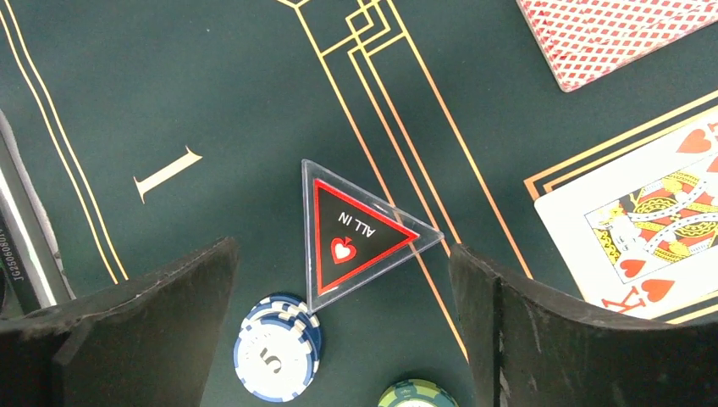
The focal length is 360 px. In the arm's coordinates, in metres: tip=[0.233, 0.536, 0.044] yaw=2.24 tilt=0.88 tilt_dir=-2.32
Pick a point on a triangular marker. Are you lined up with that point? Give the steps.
Triangular marker: pixel (365, 236)
Going straight down, the gripper lands at: (351, 239)
Error right in the image: about 0.006 m
Error up in the image: about 0.001 m
Image right, in the arm's axes = (cos(yaw), sin(yaw)) = (cos(2.24), sin(2.24)) = (-0.620, 0.784)
Image up, in the arm's axes = (-sin(yaw), cos(yaw)) = (-0.784, -0.620)
Move = error right * image right + error up * image up = 0.006 * (-0.620, 0.784) + 0.001 * (-0.784, -0.620) = (-0.005, 0.004) m
Target = tip + move = (0.233, 0.536) + (-0.005, 0.004) = (0.228, 0.540) m
Distance to move = sqrt((-0.005)^2 + 0.004^2) = 0.006 m
Lined up (within 0.02 m)? 0.006 < 0.02, so yes
